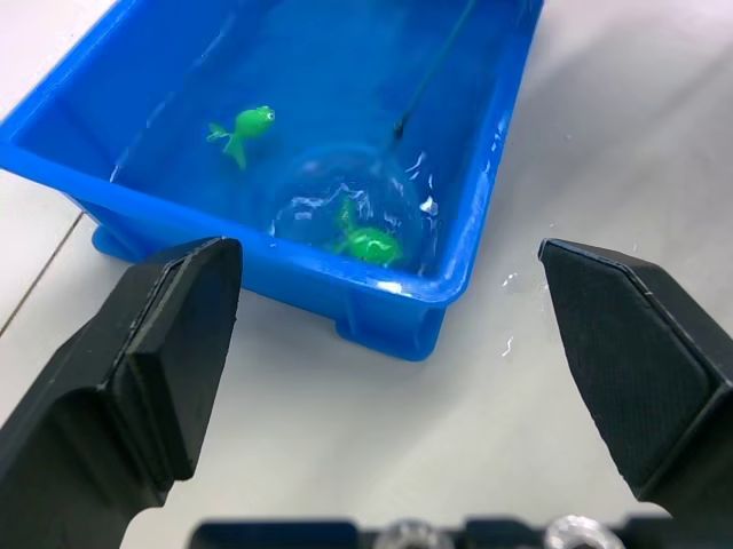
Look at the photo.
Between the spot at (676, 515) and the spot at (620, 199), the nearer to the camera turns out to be the spot at (676, 515).
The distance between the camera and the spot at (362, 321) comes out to 201 millimeters.
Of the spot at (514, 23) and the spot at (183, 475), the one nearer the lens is the spot at (183, 475).
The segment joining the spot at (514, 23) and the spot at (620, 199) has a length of 125 millimeters.
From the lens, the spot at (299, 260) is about 157 millimeters away.
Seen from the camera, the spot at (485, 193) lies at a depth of 173 millimeters.
